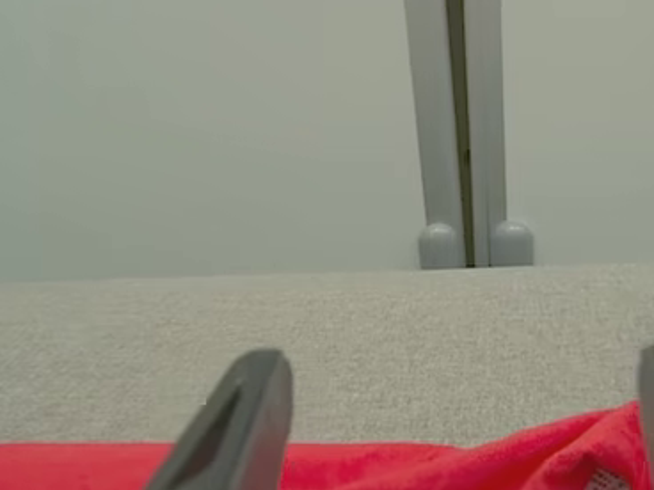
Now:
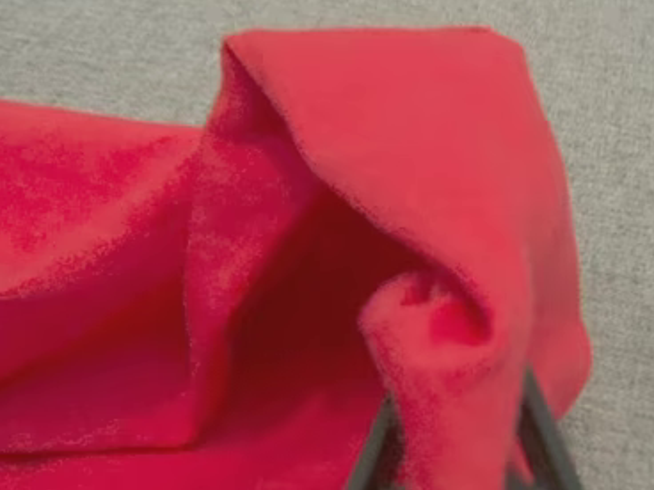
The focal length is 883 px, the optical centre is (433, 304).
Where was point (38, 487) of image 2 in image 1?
out of view
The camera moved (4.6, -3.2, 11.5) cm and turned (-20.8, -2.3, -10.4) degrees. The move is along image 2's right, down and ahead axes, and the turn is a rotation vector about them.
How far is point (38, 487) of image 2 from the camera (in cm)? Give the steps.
Match in image 1: out of view, so can't triangulate
Depth ≈ 14.5 cm
